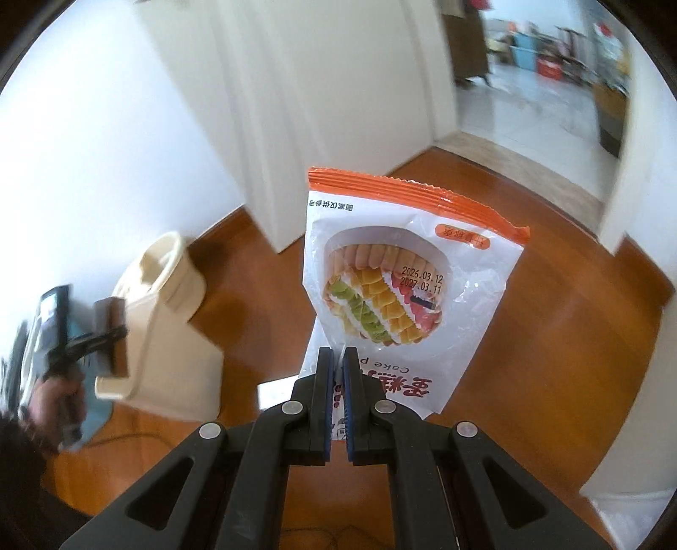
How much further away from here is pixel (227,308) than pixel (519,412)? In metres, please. 0.347
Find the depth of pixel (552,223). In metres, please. 0.533
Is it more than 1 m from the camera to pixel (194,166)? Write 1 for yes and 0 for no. 0
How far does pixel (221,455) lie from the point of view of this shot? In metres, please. 0.054
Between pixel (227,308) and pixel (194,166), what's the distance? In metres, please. 0.463
